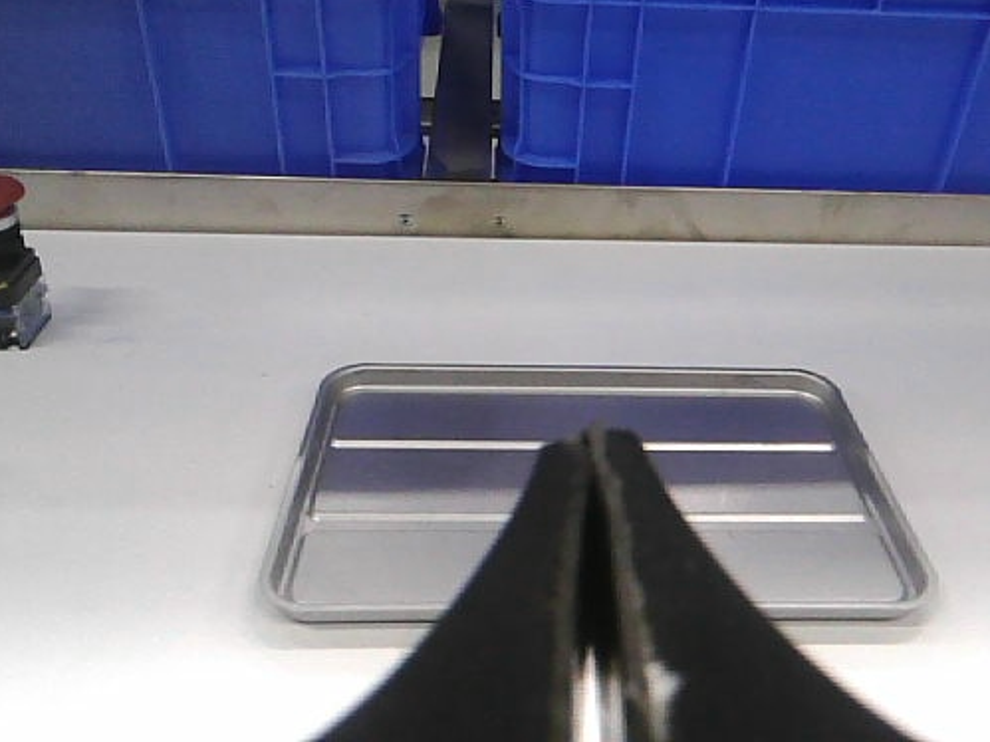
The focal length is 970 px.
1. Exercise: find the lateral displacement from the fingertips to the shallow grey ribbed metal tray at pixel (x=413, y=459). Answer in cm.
7.1cm to the left
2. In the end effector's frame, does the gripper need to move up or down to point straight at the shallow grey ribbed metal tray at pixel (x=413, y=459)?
down
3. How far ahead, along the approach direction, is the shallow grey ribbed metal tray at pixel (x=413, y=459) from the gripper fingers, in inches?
9.8in
